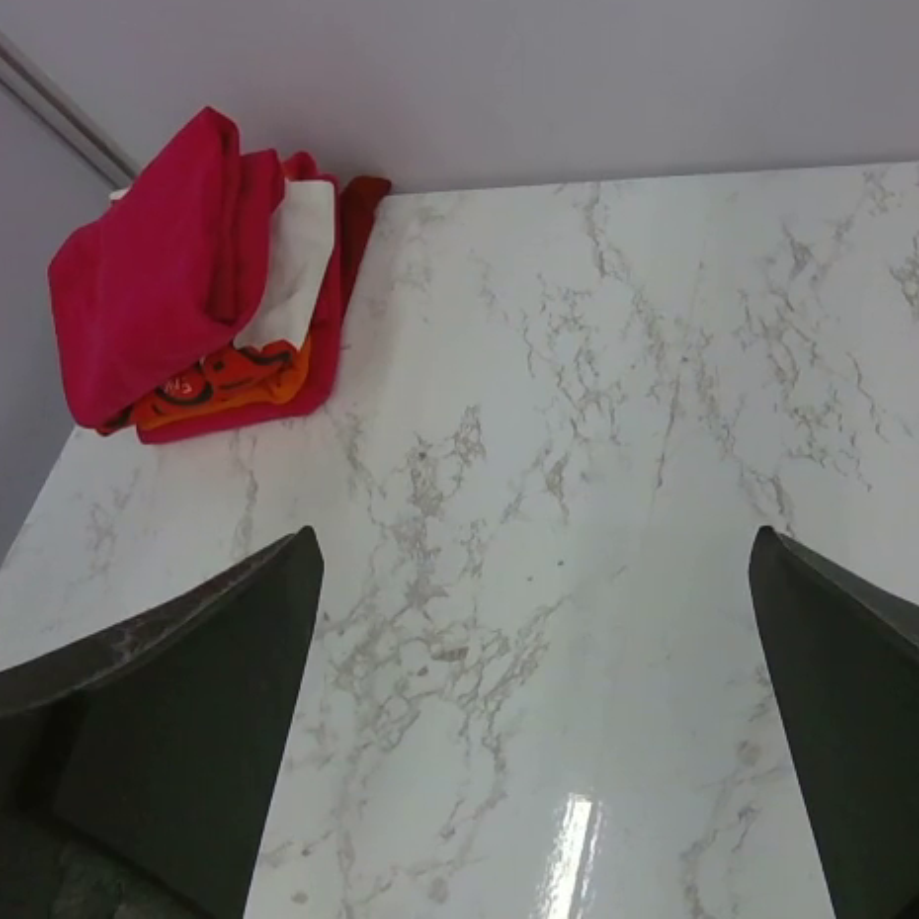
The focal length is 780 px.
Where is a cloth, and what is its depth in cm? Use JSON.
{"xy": [157, 285], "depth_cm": 52.4}
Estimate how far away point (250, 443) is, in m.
0.651
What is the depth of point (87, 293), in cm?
60.0
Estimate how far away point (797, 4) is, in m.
0.473
